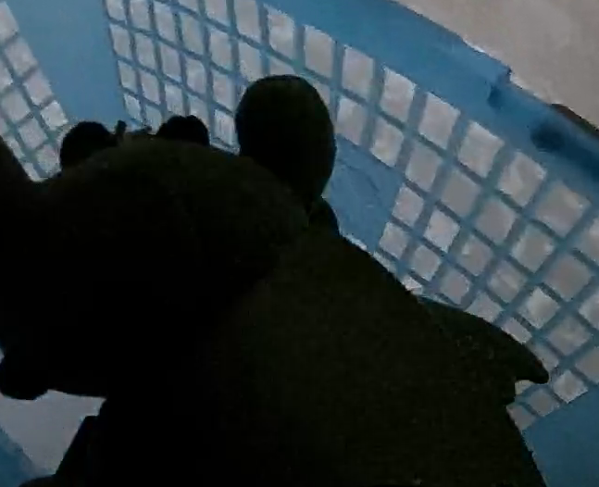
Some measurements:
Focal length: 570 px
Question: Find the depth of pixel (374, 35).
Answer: 114mm

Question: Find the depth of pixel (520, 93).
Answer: 103mm

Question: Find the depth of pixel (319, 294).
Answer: 85mm

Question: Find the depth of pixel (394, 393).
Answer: 77mm

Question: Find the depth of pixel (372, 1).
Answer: 113mm

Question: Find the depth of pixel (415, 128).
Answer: 125mm

